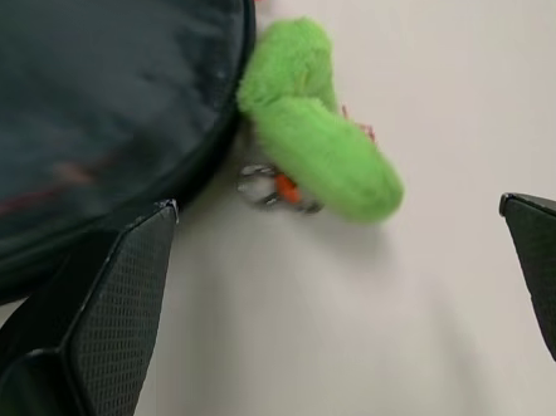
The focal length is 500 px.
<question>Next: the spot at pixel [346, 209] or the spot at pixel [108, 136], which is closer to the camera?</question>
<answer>I'd say the spot at pixel [108, 136].</answer>
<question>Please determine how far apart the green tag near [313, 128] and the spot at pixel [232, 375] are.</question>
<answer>My estimate is 72 mm.</answer>
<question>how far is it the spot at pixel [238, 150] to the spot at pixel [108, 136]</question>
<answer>I get 49 mm.</answer>
